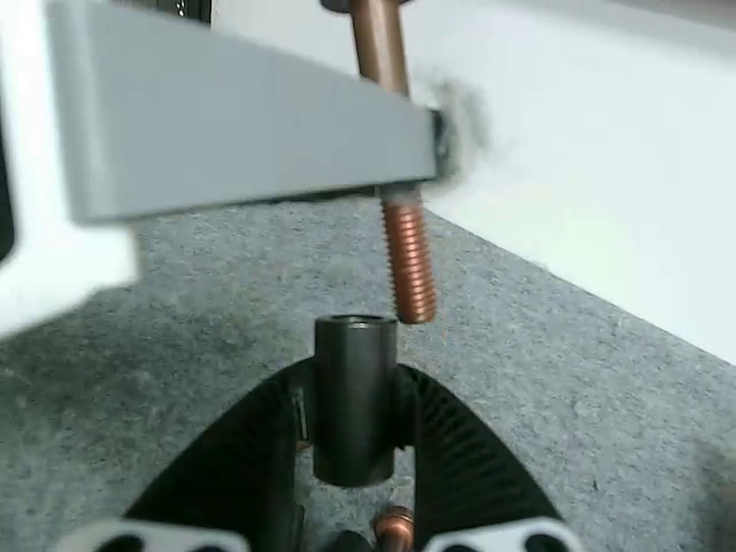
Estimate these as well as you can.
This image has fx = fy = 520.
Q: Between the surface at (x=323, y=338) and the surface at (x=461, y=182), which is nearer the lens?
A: surface at (x=323, y=338)
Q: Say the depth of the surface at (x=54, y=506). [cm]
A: 21.1
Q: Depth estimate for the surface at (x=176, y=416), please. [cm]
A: 26.0
